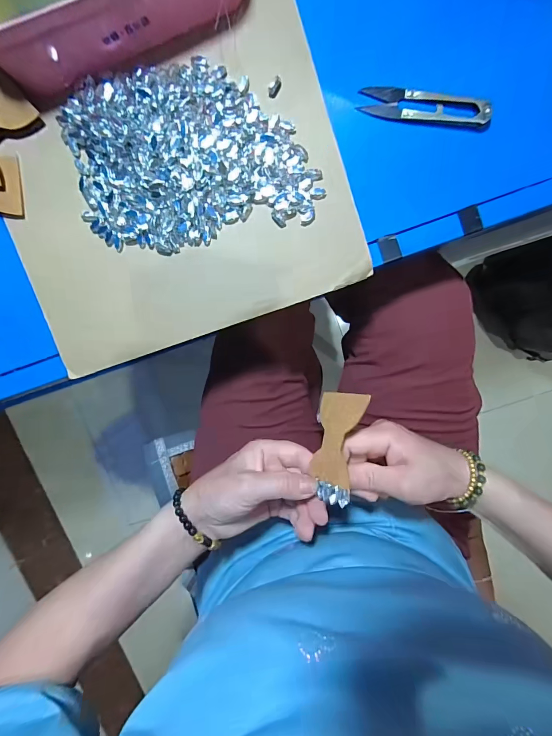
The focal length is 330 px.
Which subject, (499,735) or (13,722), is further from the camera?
(13,722)

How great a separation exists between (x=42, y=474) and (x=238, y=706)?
177.4 cm

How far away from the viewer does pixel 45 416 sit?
1513 millimetres

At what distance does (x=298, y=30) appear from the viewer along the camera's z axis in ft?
0.86

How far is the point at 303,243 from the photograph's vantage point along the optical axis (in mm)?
281

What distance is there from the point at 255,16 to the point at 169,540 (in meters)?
0.42

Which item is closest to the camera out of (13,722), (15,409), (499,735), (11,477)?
(499,735)

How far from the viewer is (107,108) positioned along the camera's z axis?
0.26 metres

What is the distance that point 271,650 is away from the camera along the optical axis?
0.19 meters

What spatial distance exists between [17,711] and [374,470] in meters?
0.28

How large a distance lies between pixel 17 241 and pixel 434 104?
36.9 cm

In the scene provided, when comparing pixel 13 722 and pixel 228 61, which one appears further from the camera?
pixel 228 61

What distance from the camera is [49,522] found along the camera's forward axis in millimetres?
1093

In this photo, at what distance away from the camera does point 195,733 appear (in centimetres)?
16.3

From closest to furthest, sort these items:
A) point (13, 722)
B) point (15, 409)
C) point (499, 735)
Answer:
1. point (499, 735)
2. point (13, 722)
3. point (15, 409)

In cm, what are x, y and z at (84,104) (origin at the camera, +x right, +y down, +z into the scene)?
(-15.5, -21.4, 26.7)

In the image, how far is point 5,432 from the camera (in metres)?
0.98

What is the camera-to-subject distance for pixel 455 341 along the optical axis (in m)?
0.36

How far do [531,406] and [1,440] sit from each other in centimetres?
192.8

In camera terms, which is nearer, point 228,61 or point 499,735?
point 499,735

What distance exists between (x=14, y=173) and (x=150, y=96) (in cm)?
13.6

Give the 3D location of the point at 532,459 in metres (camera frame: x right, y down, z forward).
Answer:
(1.131, 0.402, 1.458)

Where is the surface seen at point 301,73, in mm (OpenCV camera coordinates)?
(21, -236, 266)
